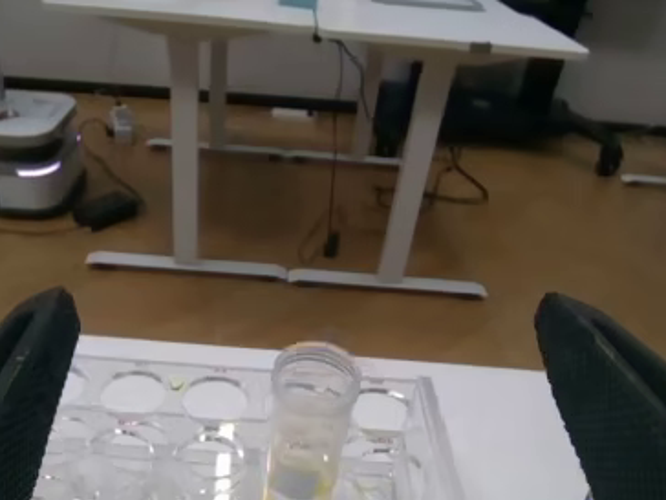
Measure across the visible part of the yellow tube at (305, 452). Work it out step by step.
True size ≈ 2.9 cm
Endpoints: (269, 443), (341, 462)
Size in pixels = √((341 - 269)² + (462 - 443)²) = 74 px
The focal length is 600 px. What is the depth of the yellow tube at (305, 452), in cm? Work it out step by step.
Depth = focal length × true size / size in pixels = 600 × 2.9 / 74 = 23.5 cm
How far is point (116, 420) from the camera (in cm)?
25.9
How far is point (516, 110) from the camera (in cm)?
270.2
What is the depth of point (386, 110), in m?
2.613
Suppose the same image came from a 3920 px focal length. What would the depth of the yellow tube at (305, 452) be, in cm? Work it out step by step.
Depth = focal length × true size / size in pixels = 3920 × 2.9 / 74 = 153.6 cm
